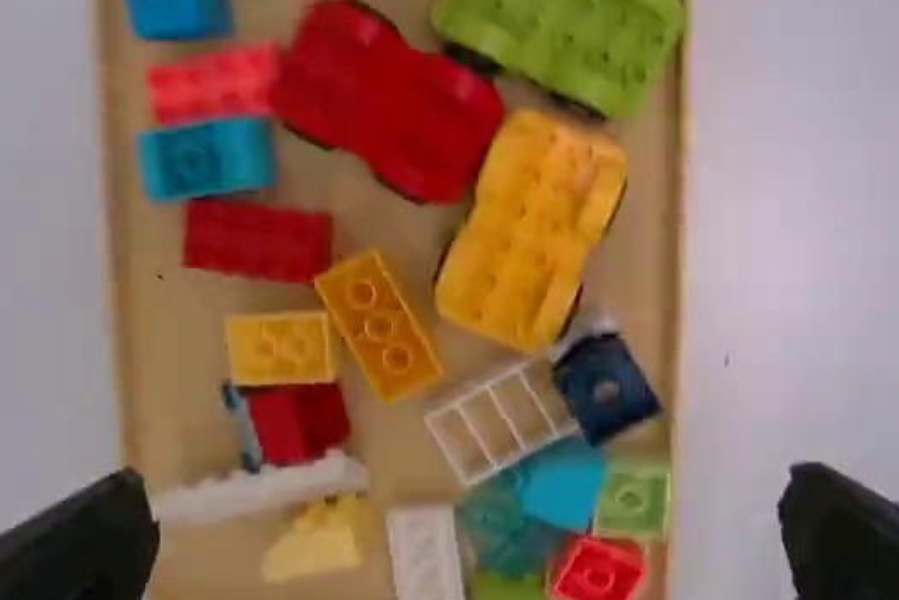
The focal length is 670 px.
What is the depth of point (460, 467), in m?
0.32
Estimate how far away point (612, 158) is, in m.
0.28
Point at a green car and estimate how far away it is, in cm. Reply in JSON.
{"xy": [590, 28], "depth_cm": 27.1}
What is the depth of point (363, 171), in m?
0.32
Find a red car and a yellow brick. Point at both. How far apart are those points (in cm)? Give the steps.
Red car: pixel (380, 100), depth: about 28.4 cm
Yellow brick: pixel (388, 341), depth: about 30.0 cm
Offset across the image: about 10.4 cm
Depth offset = 30.0 - 28.4 = 1.6 cm
Total distance = sqrt(offset across the image^2 + depth offset^2) = sqrt(10.4^2 + 1.6^2) = 10.5 cm
